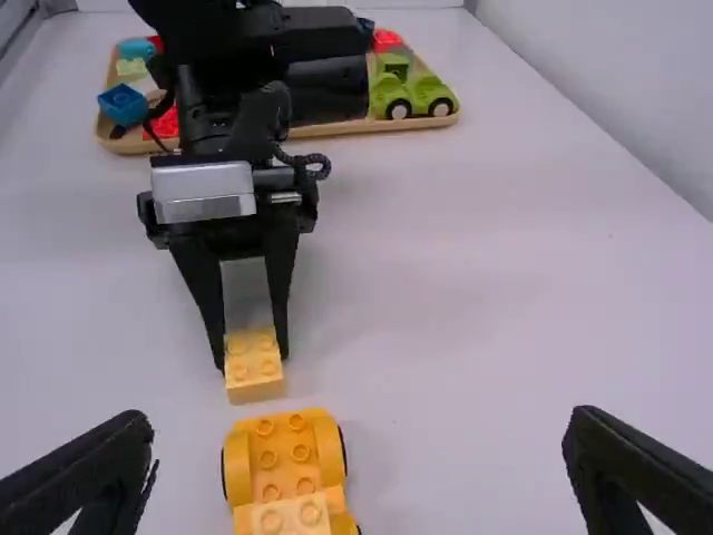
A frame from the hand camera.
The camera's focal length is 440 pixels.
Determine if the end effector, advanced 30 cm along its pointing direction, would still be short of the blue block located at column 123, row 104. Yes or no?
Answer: yes
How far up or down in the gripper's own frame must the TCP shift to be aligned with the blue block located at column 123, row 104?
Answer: up by 3.7 cm
